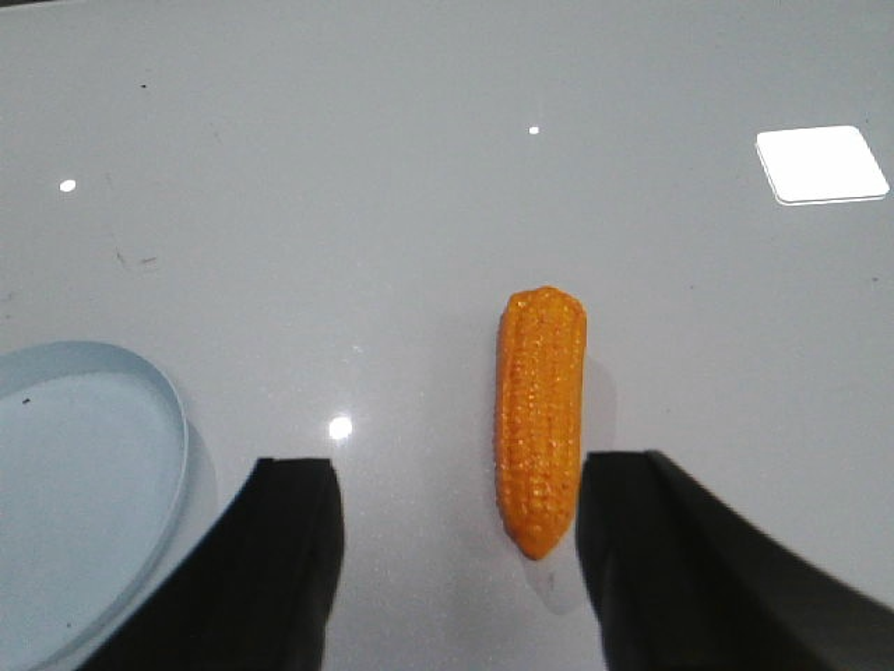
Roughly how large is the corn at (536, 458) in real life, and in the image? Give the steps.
Physical span ≈ 13.6 cm
Endpoints: (532, 558), (544, 287)
Span in the image = √((544 - 532)² + (558 - 287)²) = 271 px
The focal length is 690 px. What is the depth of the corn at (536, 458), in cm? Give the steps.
Distance = focal length × physical span / span in the image = 690 × 13.6 / 271 = 34.6 cm
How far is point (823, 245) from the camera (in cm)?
41.1
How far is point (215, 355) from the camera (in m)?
0.409
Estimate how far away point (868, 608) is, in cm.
7.3
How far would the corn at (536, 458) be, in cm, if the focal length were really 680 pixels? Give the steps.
Distance = focal length × physical span / span in the image = 680 × 13.6 / 271 = 34.1 cm
